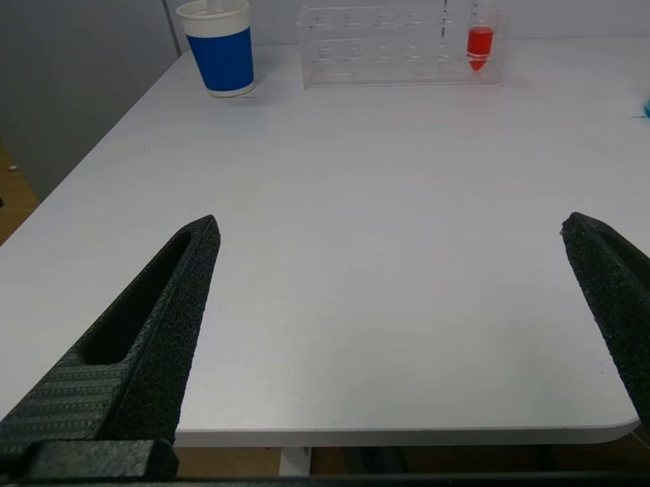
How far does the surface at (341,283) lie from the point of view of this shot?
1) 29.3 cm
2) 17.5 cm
1

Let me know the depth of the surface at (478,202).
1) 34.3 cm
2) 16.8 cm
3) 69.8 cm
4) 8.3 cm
1

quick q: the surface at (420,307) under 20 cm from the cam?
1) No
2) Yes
1

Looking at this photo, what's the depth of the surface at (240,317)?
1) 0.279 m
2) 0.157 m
1

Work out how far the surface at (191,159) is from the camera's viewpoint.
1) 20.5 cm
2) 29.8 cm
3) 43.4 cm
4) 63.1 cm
3

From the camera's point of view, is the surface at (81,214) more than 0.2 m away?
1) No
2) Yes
2

